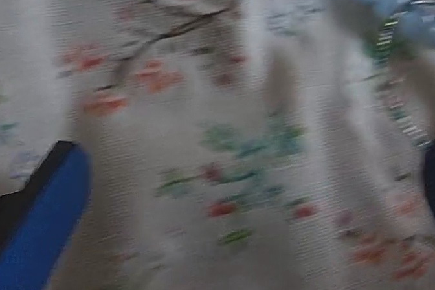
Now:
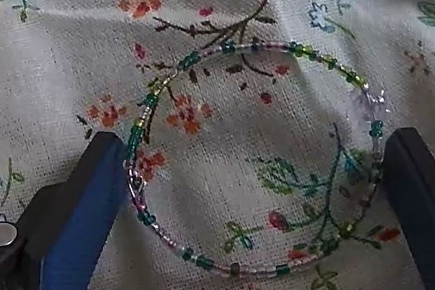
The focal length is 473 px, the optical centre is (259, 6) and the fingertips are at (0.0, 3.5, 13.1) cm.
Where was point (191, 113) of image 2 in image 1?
[155, 76]
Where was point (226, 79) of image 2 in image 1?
[192, 56]
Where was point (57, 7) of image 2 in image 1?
out of view
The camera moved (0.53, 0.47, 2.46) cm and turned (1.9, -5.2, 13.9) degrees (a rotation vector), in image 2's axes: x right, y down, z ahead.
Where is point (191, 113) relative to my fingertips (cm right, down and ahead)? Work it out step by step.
In image 1: (155, 76)
Lens distortion: small
With the camera's turn undone = (155, 76) rotated by (-1.9, 5.2, -13.9) degrees = (220, 109)
Parallax in x = 220 - 191 = 29 px
Pixels from centre = 220 - 259 = -39 px
Depth = (focal length * move right - pixels from centre * move ahead) / parallax = (473 * 0.53 - (-39) * 2.46) / 29 = (250.69 - (-95.94)) / 29 = 346.63 / 29 = 12.0 cm
Right of the camera = (x - centre x) * depth / focal length = (191 - 259) * 12.0 / 473 = -1.7 cm
Down from the camera = (y - centre y) * depth / focal length = (113 - 6) * 12.0 / 473 = 2.7 cm
From the fingertips = (right, down, depth) - fingertips = (-1.7, 2.7, 12.0) - (0.0, 3.5, 13.1) = (-1.7, -0.8, -1.1) cm
Between the fingers? yes
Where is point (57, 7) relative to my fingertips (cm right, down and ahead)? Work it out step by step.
In image 1: out of view, so can't triangulate
Depth: about 12.9 cm
Right of the camera: about -5.9 cm
Down from the camera: about 0.0 cm
From the fingertips = (right, down, depth) - fingertips = (-5.9, 0.0, 12.9) - (0.0, 3.5, 13.1) = (-5.9, -3.5, -0.2) cm
Between the fingers? no
